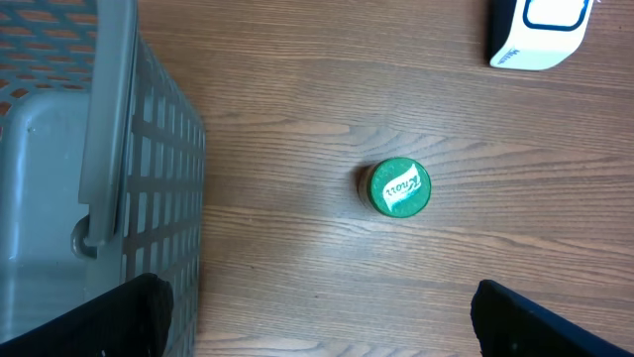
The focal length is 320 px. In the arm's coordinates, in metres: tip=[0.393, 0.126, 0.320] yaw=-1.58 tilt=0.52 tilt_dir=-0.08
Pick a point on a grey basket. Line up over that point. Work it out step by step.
Grey basket: at (102, 130)
Going straight down, the gripper lands at: (306, 220)
Offset right in the image ≈ -0.099 m
Offset up in the image ≈ 0.058 m
Image right, in the arm's axes = (cos(yaw), sin(yaw)) = (cos(-1.58), sin(-1.58)) = (-0.009, -1.000)
Image up, in the arm's axes = (-sin(yaw), cos(yaw)) = (1.000, -0.009)
Move = offset right × image right + offset up × image up = -0.099 × (-0.009, -1.000) + 0.058 × (1.000, -0.009) = (0.059, 0.098) m
Goal = tip + move = (0.393, 0.126) + (0.059, 0.098) = (0.452, 0.224) m
Length of the move = √(0.059² + 0.098²) = 0.114 m
Lined up before the move (within 0.02 m)? 0.114 ≥ 0.02, so no
